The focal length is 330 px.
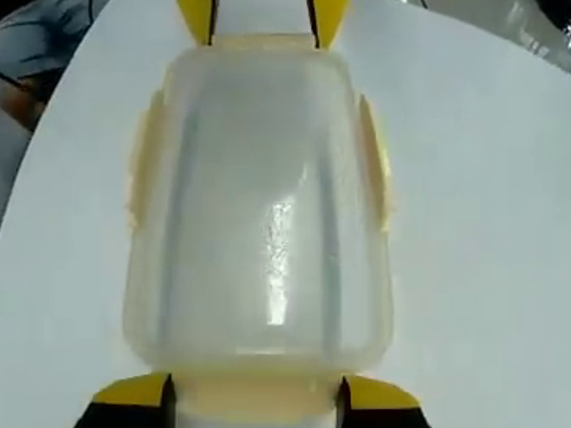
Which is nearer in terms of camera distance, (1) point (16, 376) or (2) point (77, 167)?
(1) point (16, 376)

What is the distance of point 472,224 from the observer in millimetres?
241

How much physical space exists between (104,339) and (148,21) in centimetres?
32.2

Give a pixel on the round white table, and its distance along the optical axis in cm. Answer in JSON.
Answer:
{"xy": [502, 206], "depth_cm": 25.4}

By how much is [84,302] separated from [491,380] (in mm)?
295

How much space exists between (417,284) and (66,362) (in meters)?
0.24

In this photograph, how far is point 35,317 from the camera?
17.0 centimetres

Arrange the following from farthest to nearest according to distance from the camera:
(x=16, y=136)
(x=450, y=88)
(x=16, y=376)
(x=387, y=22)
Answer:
(x=387, y=22) > (x=450, y=88) > (x=16, y=136) > (x=16, y=376)

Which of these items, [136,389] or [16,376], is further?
[16,376]

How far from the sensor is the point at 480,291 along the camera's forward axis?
0.22 meters

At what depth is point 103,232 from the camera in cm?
20.1

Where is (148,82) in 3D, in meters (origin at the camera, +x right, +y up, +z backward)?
(-0.119, 0.117, -0.259)

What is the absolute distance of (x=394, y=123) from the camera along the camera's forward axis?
27.1 centimetres

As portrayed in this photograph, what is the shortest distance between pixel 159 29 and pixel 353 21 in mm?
218

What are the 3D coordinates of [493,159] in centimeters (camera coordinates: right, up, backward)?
(20.4, 5.2, -27.5)

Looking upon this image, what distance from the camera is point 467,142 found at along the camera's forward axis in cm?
27.8

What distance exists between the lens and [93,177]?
0.22 metres

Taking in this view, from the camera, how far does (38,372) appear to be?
0.15 m
